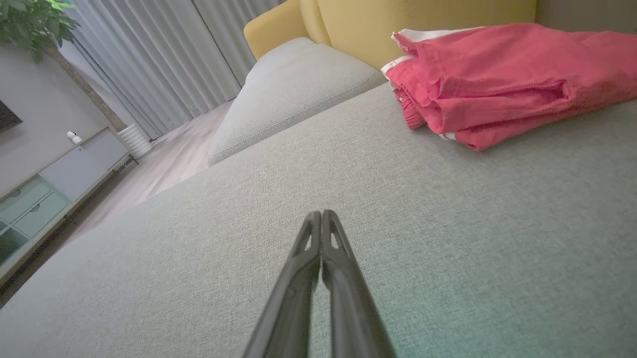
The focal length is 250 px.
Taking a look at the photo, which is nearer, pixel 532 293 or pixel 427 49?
pixel 532 293

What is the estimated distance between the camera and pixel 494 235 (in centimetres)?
15.6

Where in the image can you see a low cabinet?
(54, 184)

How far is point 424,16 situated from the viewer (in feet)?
1.617

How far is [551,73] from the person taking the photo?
18.8 cm

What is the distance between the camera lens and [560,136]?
0.187 m

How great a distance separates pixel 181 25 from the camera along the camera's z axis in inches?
118.45

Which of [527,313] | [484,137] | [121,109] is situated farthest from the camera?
[121,109]

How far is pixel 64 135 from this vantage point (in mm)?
2401

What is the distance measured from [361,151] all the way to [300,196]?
84 millimetres

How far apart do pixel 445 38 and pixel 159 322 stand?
1.283 feet

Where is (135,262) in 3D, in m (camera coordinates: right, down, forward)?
(-0.224, 0.078, 0.294)

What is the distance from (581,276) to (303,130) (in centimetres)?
35.4

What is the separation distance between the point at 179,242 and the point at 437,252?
26.8 centimetres

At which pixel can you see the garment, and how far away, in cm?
(502, 82), 19.2 cm

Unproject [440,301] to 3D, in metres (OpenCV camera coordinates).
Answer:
(0.072, 0.061, 0.144)

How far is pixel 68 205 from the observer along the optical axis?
1.959 m

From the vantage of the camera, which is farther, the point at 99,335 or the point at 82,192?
the point at 82,192

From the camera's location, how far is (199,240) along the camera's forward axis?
0.268 metres
